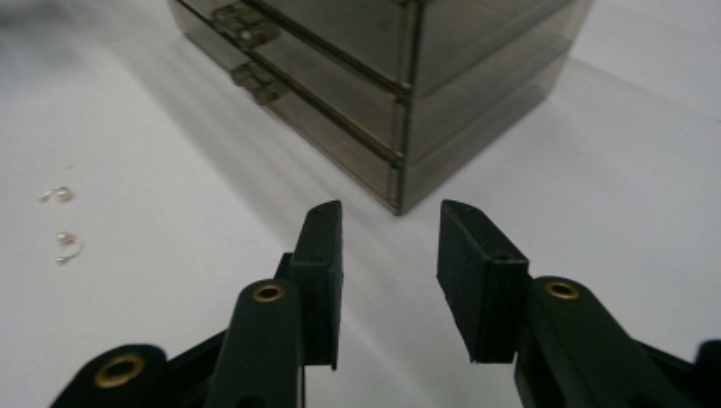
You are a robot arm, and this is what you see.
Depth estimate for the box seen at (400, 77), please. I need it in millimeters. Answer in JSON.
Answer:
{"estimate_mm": 122}
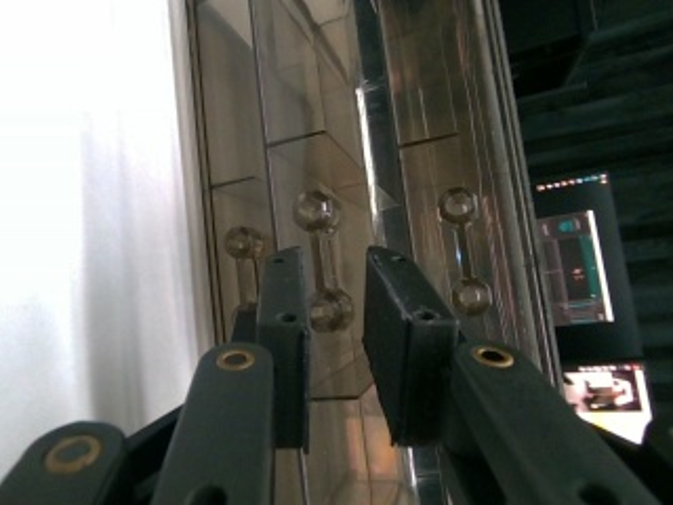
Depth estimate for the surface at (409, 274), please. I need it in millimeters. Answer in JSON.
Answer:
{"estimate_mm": 91}
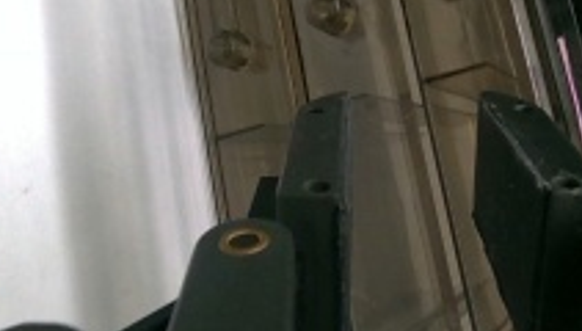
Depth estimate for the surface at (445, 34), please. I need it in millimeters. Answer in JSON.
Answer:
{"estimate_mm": 145}
